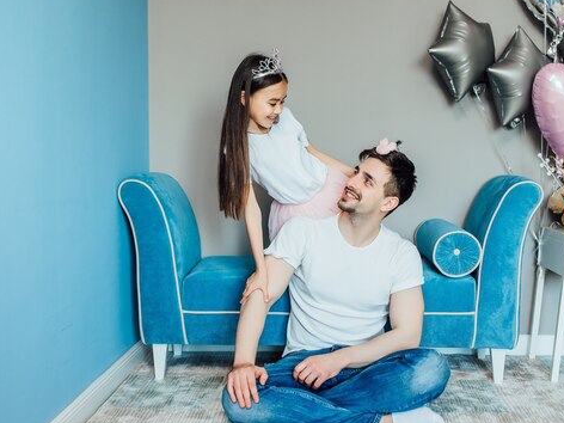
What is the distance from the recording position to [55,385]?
1.90 meters

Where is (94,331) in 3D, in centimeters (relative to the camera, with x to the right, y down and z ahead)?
(-63, 41, 221)

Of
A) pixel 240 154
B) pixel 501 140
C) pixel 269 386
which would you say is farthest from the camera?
pixel 501 140

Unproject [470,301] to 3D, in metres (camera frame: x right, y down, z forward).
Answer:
(0.69, 0.33, 2.35)

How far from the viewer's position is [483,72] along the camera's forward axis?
262 cm

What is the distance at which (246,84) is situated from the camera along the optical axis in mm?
2196

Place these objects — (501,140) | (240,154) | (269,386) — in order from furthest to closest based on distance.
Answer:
(501,140), (240,154), (269,386)

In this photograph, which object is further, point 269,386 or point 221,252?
point 221,252

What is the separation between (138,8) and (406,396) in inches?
74.5

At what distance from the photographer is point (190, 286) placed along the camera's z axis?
2.41m

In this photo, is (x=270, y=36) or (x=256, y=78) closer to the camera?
(x=256, y=78)

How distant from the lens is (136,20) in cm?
271

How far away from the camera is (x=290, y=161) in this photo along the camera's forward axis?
7.66 feet

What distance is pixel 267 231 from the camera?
2.88m

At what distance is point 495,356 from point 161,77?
182 cm

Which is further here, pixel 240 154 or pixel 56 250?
pixel 240 154

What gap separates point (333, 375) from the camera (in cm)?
193

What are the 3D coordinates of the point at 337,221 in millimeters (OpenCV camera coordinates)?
(185, 34, 2144)

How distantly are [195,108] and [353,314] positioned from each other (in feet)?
4.17

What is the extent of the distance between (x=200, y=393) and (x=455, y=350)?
1165mm

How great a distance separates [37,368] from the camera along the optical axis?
178cm

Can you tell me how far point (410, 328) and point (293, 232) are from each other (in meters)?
0.49

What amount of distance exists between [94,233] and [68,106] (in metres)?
0.44
